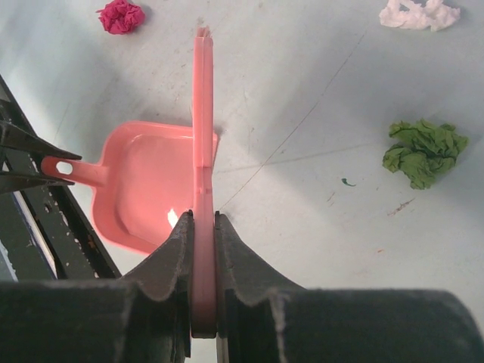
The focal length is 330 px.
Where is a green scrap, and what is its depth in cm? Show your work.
Pixel: (429, 147)
Edges: (391, 125), (449, 169)
Apparent size = sqrt((449 - 391)^2 + (169 - 125)^2) = 73 px
Real size ≈ 5.4 cm
Distance = focal length * real size / apparent size = 330 * 5.4 / 73 = 24.4 cm
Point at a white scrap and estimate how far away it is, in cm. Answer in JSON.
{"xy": [435, 15], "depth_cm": 26.2}
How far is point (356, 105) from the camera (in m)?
0.290
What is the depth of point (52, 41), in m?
0.477
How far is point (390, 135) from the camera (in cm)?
26.8
